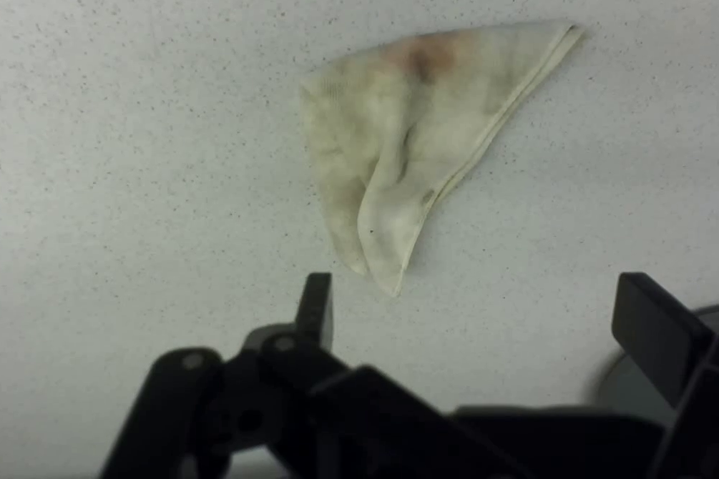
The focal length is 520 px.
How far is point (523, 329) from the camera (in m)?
0.552
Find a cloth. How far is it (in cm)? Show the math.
Position in the image: (411, 102)
Edge pixels: (338, 59), (478, 158)
Span in pixels = √((478 − 338)² + (158 − 59)²) = 171 px
Physical span ≈ 13.6 cm
Depth = focal length × physical span ÷ span in pixels = 520 × 13.6 ÷ 171 = 41.4 cm
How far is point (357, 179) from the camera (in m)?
0.428
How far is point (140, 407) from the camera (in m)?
0.095
